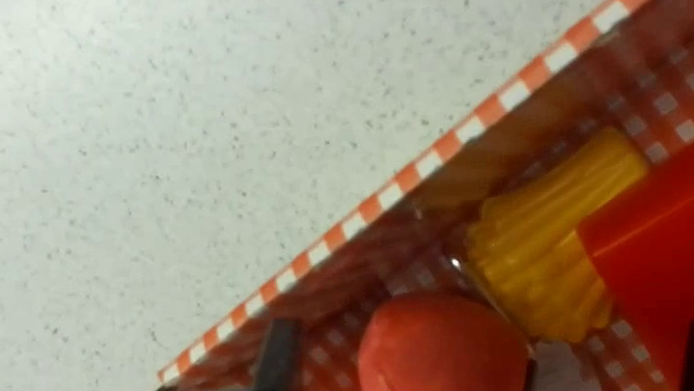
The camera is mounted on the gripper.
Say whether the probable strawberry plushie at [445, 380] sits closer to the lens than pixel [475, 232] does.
Yes.

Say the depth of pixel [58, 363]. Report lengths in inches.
12.5 in.

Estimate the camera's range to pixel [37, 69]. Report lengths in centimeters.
28.0 cm.

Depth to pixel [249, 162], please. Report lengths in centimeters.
26.4 cm.

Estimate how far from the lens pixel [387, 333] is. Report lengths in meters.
0.196 m.

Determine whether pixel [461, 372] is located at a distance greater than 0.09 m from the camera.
Yes.

